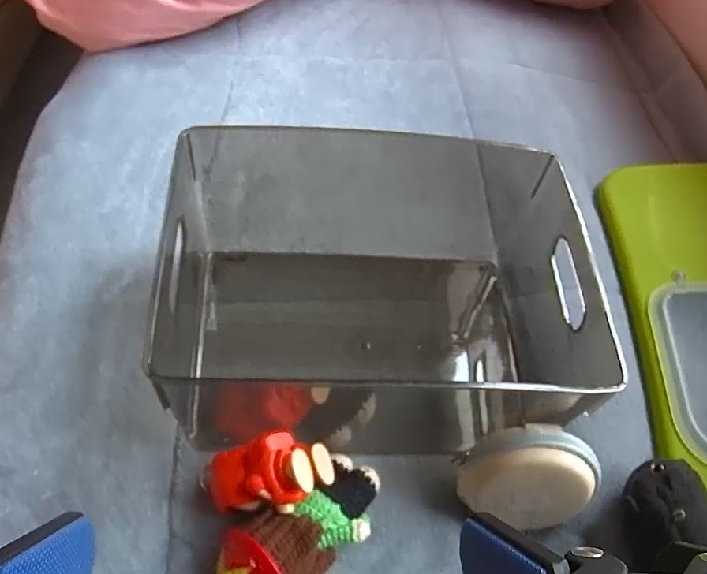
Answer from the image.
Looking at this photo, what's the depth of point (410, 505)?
It's 41.0 cm away.
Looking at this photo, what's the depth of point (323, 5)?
It's 75.8 cm away.
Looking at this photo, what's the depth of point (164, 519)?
It's 37.9 cm away.
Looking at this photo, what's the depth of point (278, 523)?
It's 35.3 cm away.
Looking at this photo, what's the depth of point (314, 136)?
It's 42.8 cm away.
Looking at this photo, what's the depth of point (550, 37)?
It's 76.6 cm away.
